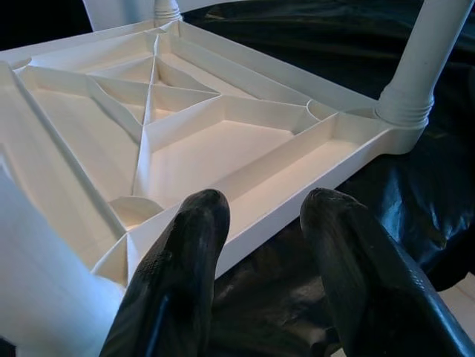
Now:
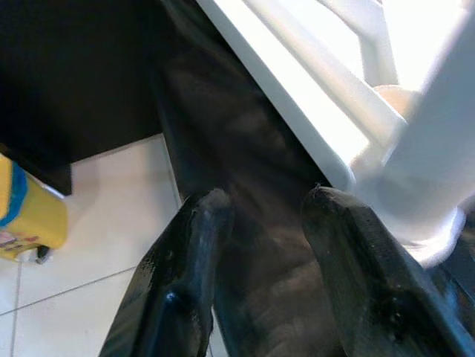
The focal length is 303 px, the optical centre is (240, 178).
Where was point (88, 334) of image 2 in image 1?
out of view
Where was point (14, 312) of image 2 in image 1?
out of view
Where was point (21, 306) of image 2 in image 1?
out of view
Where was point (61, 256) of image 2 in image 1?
out of view
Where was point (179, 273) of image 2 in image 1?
on the gripper
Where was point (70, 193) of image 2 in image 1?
out of view
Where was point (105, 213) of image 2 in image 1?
out of view
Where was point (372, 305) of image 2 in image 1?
on the gripper
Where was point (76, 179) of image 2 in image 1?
out of view
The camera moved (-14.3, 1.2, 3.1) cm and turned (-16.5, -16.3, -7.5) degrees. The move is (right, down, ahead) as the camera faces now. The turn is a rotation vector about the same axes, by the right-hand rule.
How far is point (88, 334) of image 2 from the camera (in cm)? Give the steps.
Match in image 1: out of view, so can't triangulate
Depth ≈ 75.2 cm
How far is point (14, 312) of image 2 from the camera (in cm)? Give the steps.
Match in image 1: out of view, so can't triangulate
Depth ≈ 81.2 cm
